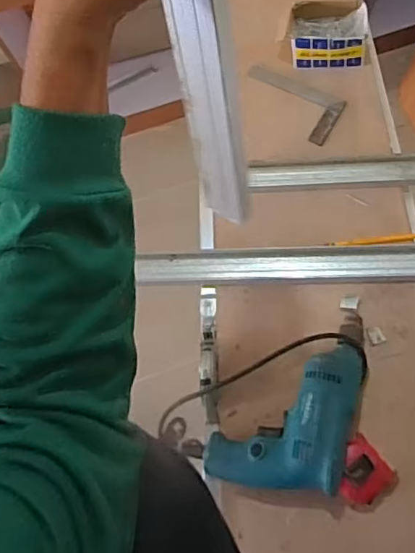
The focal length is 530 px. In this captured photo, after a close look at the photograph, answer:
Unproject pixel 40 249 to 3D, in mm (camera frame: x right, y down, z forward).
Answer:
(-93, -20, 321)

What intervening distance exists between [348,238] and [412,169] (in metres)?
0.155

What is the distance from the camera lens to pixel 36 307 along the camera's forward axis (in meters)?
0.330

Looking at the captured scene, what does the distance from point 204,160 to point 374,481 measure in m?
0.440

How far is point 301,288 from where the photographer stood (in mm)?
830

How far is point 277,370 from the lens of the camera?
77.1 centimetres

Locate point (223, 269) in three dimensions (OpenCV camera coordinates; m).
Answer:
(0.029, -0.021, 0.844)

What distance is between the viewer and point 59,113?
11.72 inches

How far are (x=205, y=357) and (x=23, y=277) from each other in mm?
491

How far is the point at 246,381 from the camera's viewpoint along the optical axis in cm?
78.0

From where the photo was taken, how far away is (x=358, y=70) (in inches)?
34.86

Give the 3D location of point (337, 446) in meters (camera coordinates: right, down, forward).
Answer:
(0.157, 0.184, 0.691)

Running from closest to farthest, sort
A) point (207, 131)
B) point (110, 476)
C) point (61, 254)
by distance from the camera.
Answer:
point (61, 254) → point (110, 476) → point (207, 131)

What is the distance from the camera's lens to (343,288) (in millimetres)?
805

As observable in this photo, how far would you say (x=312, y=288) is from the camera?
32.45 inches

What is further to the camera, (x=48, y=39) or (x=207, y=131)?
(x=207, y=131)

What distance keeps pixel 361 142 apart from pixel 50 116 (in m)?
0.658

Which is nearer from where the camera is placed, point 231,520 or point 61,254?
point 61,254

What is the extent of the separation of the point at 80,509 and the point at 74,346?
0.079m

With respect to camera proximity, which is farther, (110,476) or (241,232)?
(241,232)

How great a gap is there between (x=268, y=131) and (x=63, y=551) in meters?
0.693

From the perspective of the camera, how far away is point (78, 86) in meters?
0.300

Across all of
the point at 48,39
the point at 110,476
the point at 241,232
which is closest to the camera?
the point at 48,39
